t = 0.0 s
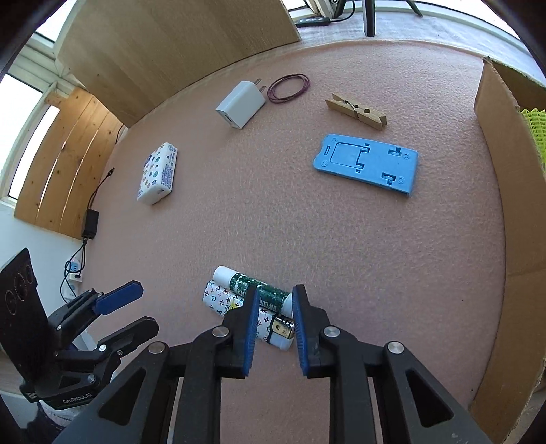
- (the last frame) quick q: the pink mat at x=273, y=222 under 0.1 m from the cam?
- nope
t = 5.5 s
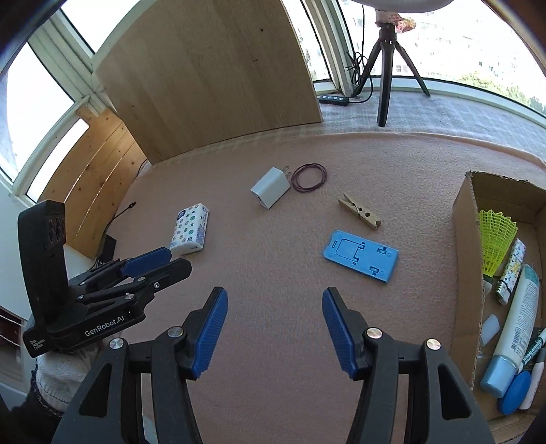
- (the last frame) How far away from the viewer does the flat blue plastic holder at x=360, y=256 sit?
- The flat blue plastic holder at x=360, y=256 sits 0.208 m from the camera.
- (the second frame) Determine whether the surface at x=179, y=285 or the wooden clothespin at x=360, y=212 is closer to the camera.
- Between the surface at x=179, y=285 and the wooden clothespin at x=360, y=212, the one that comes first in depth is the wooden clothespin at x=360, y=212.
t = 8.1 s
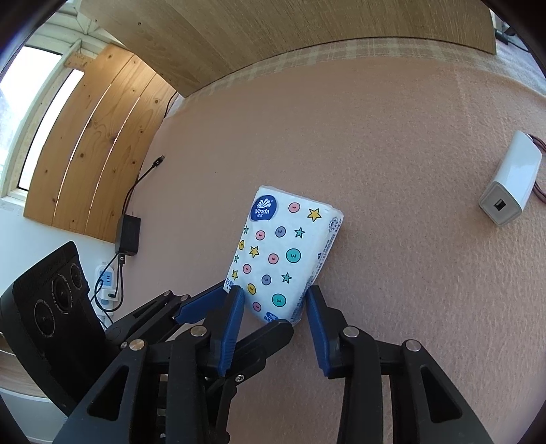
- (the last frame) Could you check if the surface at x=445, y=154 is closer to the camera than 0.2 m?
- yep
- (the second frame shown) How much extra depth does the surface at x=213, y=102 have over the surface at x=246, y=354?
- The difference in camera distance, the surface at x=213, y=102 minus the surface at x=246, y=354, is 0.164 m.
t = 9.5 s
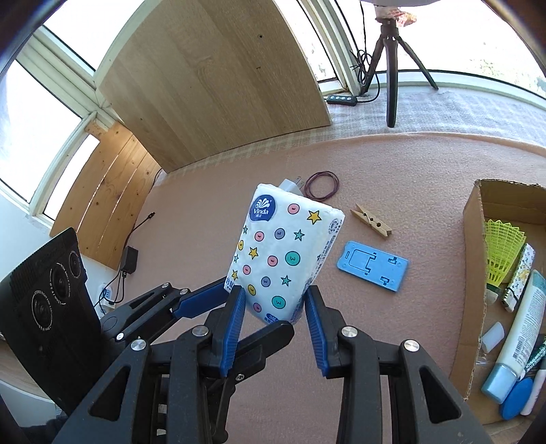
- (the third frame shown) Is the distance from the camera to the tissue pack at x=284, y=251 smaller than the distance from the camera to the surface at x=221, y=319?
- nope
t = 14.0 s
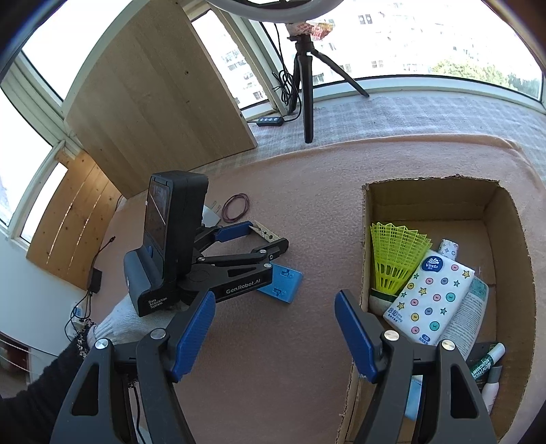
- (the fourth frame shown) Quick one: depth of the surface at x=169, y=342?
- From the lens, the surface at x=169, y=342 is about 0.074 m away.
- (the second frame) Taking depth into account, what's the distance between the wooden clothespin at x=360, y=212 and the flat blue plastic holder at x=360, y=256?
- A straight line from the wooden clothespin at x=360, y=212 to the flat blue plastic holder at x=360, y=256 would be 0.053 m long.
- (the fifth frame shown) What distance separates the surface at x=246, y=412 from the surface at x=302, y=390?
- The actual distance between the surface at x=246, y=412 and the surface at x=302, y=390 is close to 0.077 m.
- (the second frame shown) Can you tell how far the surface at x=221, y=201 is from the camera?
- The surface at x=221, y=201 is at a depth of 0.346 m.
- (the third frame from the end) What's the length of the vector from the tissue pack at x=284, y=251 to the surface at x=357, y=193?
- distance from the tissue pack at x=284, y=251 to the surface at x=357, y=193 is roughly 0.063 m
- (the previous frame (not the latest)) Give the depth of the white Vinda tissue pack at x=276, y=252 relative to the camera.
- In camera coordinates, the white Vinda tissue pack at x=276, y=252 has a depth of 0.112 m.
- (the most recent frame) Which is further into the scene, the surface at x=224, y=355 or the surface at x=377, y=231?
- Of the pair the surface at x=224, y=355 and the surface at x=377, y=231, the one farther out is the surface at x=224, y=355.
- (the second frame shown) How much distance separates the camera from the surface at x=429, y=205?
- The surface at x=429, y=205 appears at a camera distance of 0.203 m.
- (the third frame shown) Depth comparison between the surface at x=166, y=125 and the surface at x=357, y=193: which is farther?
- Between the surface at x=166, y=125 and the surface at x=357, y=193, the one lying at greater depth is the surface at x=166, y=125.
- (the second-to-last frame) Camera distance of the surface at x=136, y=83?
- The estimated depth of the surface at x=136, y=83 from the camera is 0.340 m.
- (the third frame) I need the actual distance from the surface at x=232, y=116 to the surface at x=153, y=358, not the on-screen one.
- As the crow flies, the surface at x=232, y=116 to the surface at x=153, y=358 is 0.262 m.
